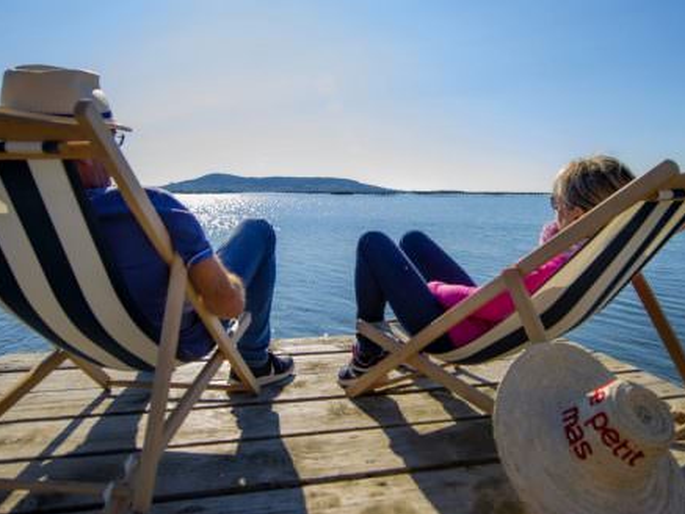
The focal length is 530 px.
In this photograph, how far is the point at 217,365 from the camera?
94.4 inches

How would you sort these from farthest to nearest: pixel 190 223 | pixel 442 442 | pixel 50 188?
pixel 442 442
pixel 190 223
pixel 50 188

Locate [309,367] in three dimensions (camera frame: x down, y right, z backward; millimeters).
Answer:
(689, -198, -3431)

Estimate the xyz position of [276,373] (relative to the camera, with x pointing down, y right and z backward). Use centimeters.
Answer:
(67, -37, -316)

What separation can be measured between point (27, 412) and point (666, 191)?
305cm

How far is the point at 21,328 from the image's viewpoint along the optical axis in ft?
31.7

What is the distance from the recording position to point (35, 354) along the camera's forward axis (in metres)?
3.91

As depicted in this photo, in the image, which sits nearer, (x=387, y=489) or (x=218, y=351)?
(x=387, y=489)

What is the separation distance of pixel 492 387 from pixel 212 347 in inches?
65.2

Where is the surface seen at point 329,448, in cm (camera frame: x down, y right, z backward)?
(81, -5, -235)

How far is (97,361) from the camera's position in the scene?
2244mm

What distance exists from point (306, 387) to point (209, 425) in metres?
0.63

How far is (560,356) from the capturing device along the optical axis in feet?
5.67

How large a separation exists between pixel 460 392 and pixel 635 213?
1008mm

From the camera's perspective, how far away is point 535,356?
5.67ft

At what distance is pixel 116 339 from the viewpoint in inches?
81.3

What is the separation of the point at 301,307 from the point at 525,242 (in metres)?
16.1

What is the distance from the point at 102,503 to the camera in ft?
6.54

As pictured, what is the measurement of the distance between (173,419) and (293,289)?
11302mm

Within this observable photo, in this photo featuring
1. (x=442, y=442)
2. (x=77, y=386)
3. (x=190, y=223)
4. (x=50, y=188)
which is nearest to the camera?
(x=50, y=188)

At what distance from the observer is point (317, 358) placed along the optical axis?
3621 millimetres

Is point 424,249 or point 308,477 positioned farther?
point 424,249

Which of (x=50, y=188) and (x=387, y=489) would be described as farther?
(x=387, y=489)
